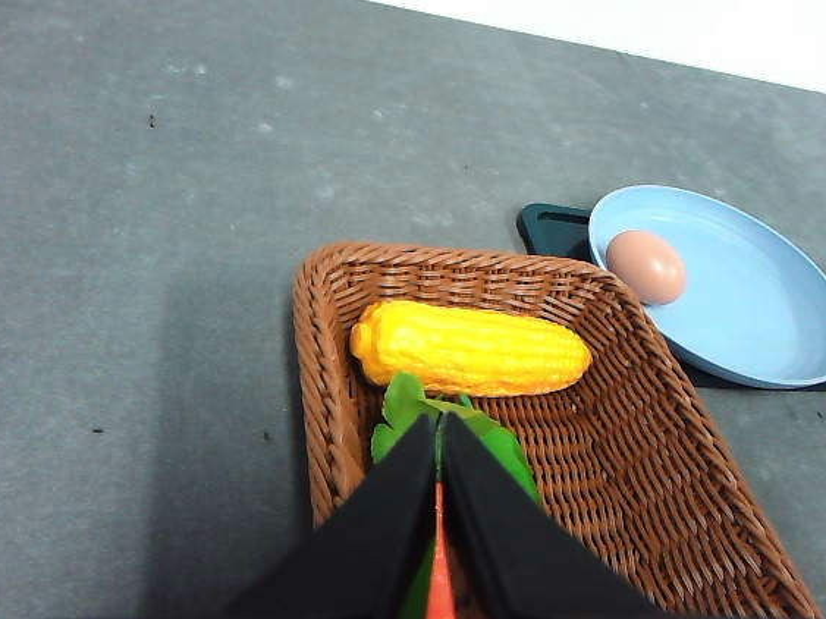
If you trim the photo inward from its right edge, which gets cut off first, the egg at x=644, y=261 or the yellow corn cob? the egg
Which way should I push the yellow corn cob to get it closer to the egg at x=644, y=261: left or right, from the camera's view? right
